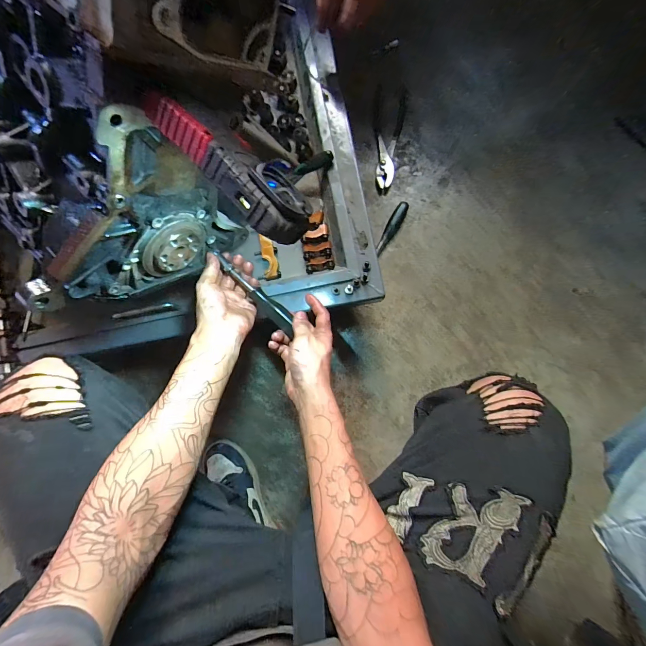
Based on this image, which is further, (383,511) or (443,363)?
(443,363)

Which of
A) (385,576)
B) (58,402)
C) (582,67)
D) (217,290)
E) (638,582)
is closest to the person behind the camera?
(638,582)

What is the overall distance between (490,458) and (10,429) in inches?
18.09

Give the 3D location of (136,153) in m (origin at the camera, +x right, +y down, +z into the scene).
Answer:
(-0.167, -0.151, 0.289)

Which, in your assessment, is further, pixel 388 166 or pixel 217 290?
pixel 388 166

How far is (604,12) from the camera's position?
54.2 centimetres

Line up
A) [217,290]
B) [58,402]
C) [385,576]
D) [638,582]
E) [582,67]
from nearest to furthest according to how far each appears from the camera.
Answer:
[638,582], [385,576], [58,402], [217,290], [582,67]

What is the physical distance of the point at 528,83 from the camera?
2.034 feet

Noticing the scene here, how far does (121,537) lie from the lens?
271 mm

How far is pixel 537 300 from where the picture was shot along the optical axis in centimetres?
63.3

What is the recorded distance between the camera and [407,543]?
33.1cm

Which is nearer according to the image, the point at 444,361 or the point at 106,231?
the point at 106,231

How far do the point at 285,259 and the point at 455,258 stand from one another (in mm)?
357

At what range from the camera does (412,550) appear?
0.327 metres

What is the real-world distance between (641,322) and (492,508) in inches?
19.54

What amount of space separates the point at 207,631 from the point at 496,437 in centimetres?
33.9

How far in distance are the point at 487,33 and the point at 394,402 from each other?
0.720 meters

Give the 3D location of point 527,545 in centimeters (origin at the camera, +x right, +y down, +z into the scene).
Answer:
(18.7, 20.3, 29.6)

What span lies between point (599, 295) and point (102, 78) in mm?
944

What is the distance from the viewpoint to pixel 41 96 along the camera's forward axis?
27.7 centimetres

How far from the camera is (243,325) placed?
43.2 centimetres

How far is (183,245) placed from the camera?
392mm

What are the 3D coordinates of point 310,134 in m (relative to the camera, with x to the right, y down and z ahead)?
(-0.022, -0.333, 0.574)
